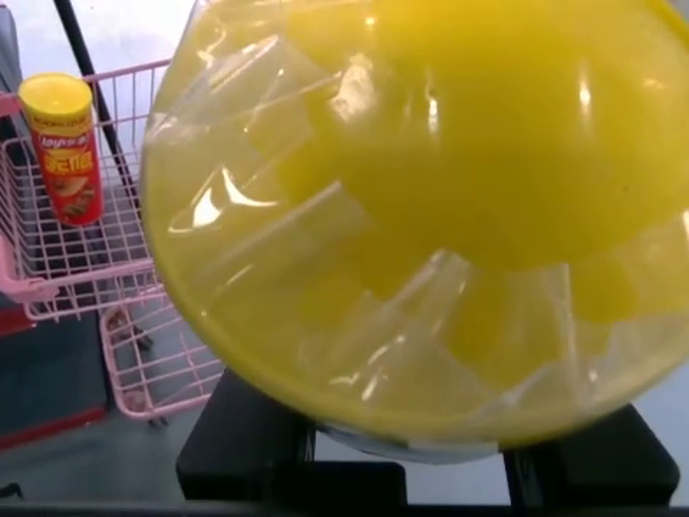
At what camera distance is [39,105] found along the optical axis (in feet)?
1.722

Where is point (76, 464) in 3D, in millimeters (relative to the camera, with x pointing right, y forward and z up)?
(-590, 1056, -455)

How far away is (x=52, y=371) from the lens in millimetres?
1044

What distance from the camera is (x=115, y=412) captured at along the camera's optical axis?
1082mm

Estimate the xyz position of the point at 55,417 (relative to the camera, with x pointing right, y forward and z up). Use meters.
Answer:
(-0.609, 1.009, -0.335)

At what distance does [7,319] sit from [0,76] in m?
0.364

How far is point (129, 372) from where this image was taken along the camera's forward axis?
3.660 ft

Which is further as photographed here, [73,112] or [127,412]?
[127,412]

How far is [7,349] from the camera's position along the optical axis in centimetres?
104.5

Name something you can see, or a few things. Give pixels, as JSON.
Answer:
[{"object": "yellow-lidded can", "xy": [448, 216]}]

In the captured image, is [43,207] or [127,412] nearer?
[43,207]

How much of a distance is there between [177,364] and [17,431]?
0.334m

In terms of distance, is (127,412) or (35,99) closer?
(35,99)

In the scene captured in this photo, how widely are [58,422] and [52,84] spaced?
2.519ft

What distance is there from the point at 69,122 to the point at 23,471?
34.22 inches

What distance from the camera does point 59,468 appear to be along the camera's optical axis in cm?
104.5

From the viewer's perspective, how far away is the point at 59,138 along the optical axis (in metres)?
0.558

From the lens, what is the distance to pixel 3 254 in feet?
1.709
